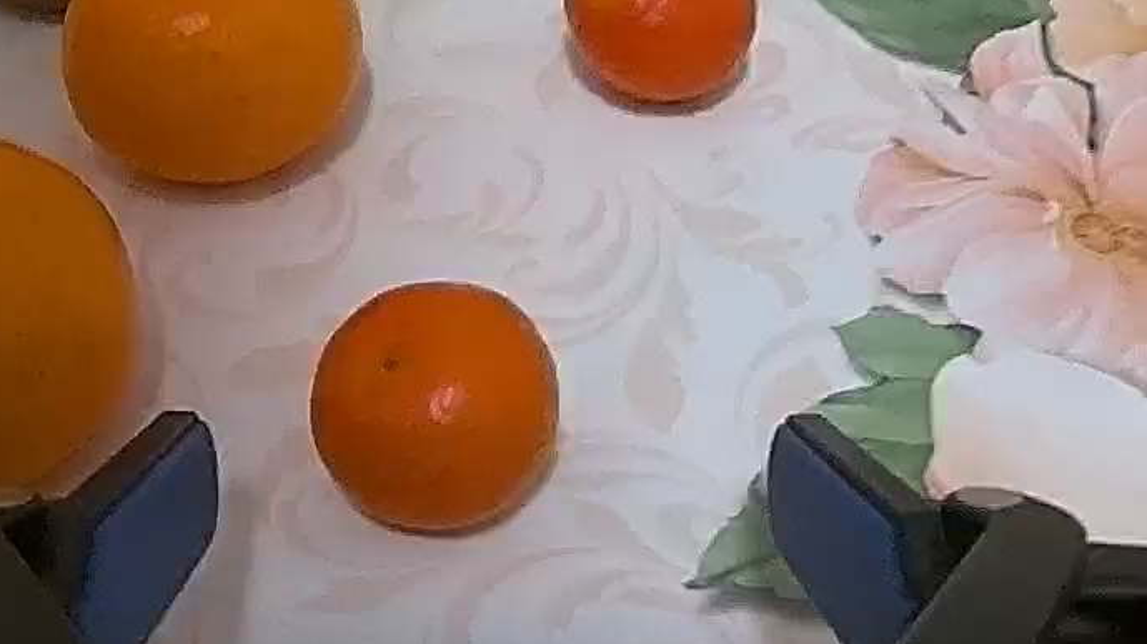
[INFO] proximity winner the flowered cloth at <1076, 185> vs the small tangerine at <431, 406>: the small tangerine
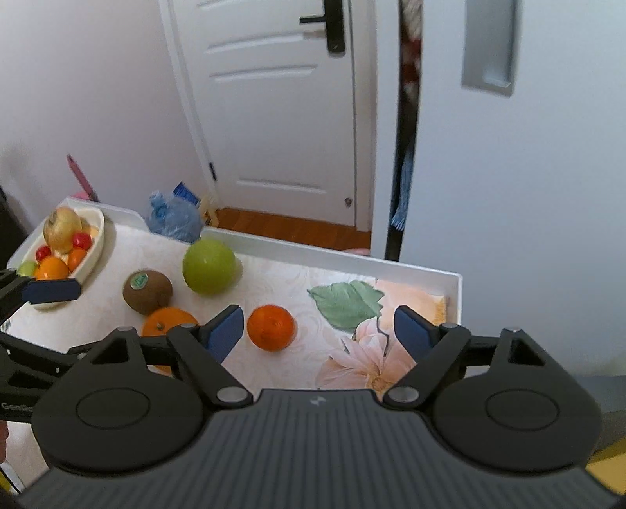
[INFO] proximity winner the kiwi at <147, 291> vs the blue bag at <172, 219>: the kiwi
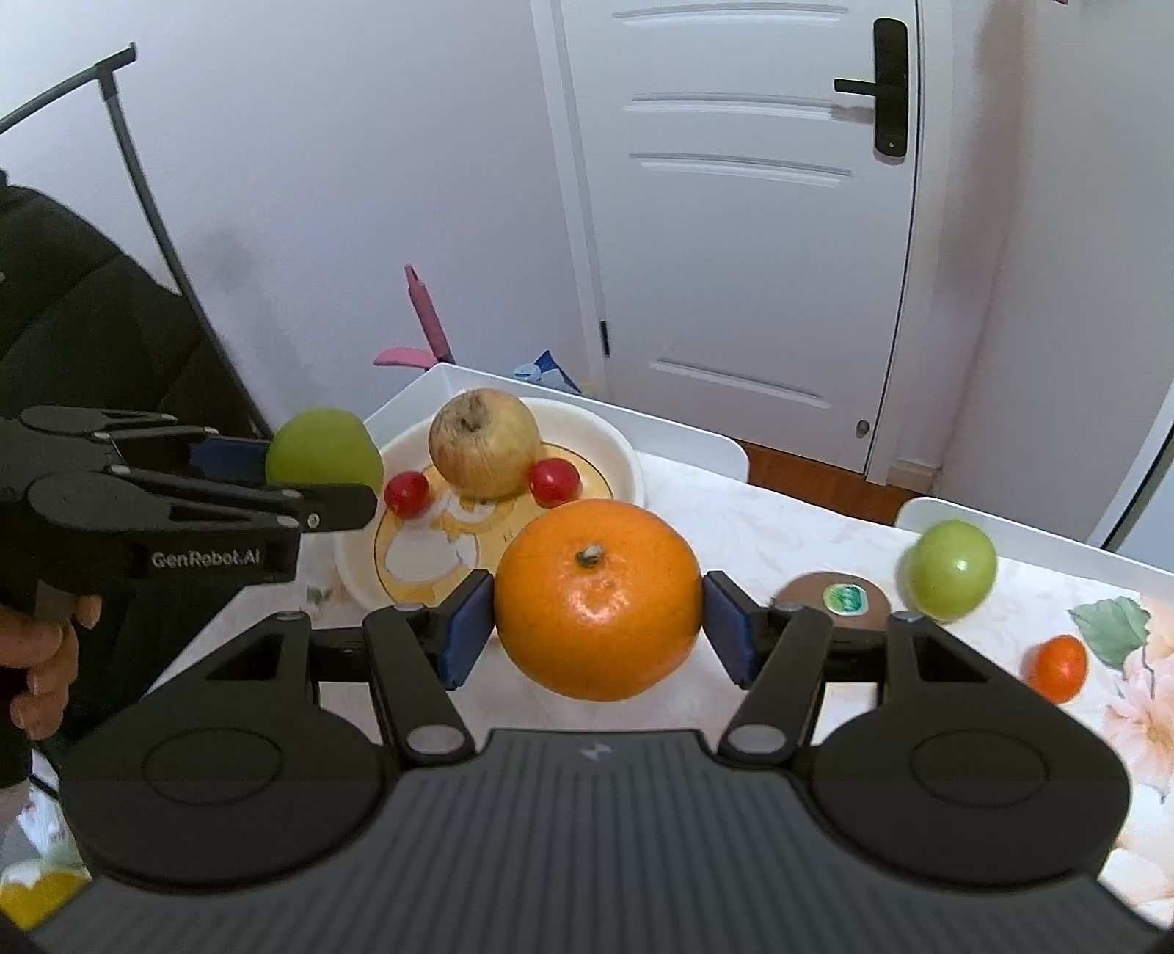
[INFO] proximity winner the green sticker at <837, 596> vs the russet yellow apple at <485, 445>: the green sticker
